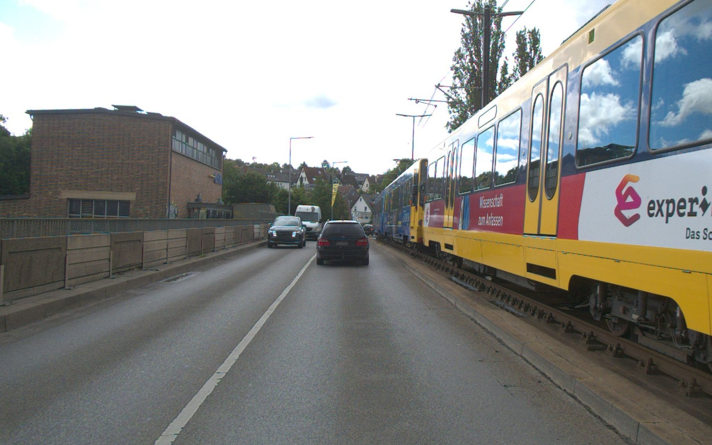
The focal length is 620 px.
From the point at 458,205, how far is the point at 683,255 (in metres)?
9.58

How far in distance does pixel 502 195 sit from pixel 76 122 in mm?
47428

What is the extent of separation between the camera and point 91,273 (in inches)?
478

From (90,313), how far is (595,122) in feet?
31.5

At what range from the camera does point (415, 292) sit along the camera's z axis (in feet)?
44.7

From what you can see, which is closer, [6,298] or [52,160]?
[6,298]

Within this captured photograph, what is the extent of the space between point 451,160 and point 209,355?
10.1m

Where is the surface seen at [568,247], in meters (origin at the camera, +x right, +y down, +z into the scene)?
(2.49, 0.27, 7.28)

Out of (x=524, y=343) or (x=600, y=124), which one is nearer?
(x=524, y=343)

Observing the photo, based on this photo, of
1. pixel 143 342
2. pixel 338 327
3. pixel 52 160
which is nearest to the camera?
pixel 143 342

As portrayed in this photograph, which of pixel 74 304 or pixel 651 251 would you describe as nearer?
pixel 651 251

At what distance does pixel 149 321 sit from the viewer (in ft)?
31.5

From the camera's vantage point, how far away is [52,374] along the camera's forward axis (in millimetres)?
6370

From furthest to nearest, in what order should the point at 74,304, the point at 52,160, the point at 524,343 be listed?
the point at 52,160 → the point at 74,304 → the point at 524,343

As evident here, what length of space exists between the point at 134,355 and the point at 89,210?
1875 inches

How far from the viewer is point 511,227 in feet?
32.0

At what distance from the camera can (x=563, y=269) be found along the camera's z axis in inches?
292

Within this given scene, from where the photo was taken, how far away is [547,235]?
8117 mm

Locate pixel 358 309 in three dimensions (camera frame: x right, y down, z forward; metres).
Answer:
(0.04, 1.47, 11.04)

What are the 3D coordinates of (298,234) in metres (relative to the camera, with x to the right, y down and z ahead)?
(-3.12, 0.61, 33.70)

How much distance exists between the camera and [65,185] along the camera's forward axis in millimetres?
50314

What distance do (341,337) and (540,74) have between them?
445 centimetres

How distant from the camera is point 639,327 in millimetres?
6366
